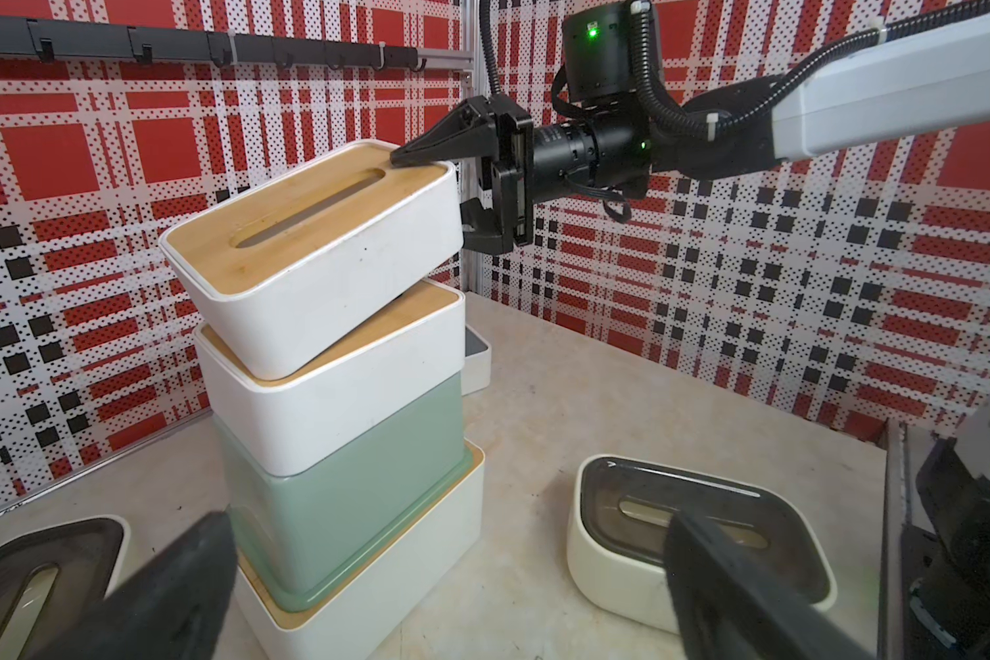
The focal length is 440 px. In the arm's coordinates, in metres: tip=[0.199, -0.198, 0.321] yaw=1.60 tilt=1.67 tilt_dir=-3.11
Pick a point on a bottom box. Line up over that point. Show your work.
Bottom box: at (317, 643)
Spot straight below the gripper: below the image
Gap right in the image: about -0.095 m
Gap up in the image: about 0.130 m
Image right, in the arm's axes = (cos(yaw), sin(yaw)) = (cos(1.60), sin(1.60)) = (-0.029, 1.000)
Image up, in the arm's axes = (-sin(yaw), cos(yaw)) = (-1.000, -0.029)
Move = gap right * image right + gap up * image up = -0.095 * (-0.029, 1.000) + 0.130 * (-1.000, -0.029) = (-0.127, -0.099) m
New position = tip + move = (0.199, -0.198) + (-0.127, -0.099) = (0.072, -0.297) m
Length of the move = sqrt((-0.127)^2 + (-0.099)^2) = 0.161 m
Lined up before moving (within 0.02 m)? 0.161 >= 0.02, so no
